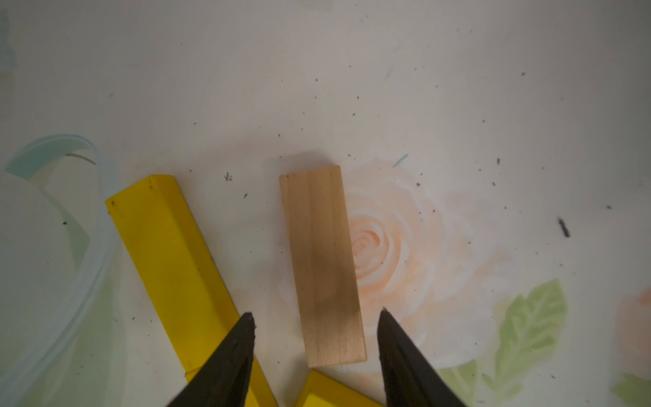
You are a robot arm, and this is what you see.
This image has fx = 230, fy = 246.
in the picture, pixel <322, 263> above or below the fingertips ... above
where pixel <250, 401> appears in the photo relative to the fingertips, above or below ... below
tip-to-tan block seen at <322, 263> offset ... right: 0.1 inches, then up: 0.5 inches, then forward: 0.8 inches
